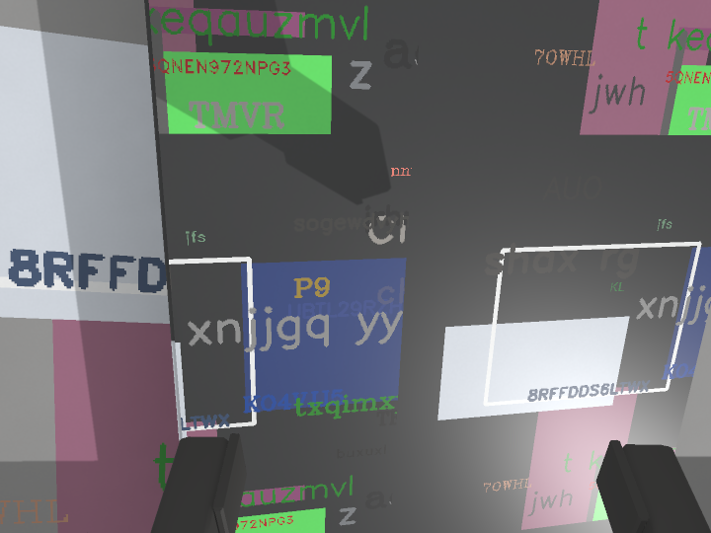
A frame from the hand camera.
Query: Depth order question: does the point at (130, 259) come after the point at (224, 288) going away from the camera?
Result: yes
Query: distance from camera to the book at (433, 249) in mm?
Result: around 159 millimeters
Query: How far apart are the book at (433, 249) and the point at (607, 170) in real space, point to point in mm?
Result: around 50 millimeters
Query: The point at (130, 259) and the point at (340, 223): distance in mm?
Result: around 68 millimeters
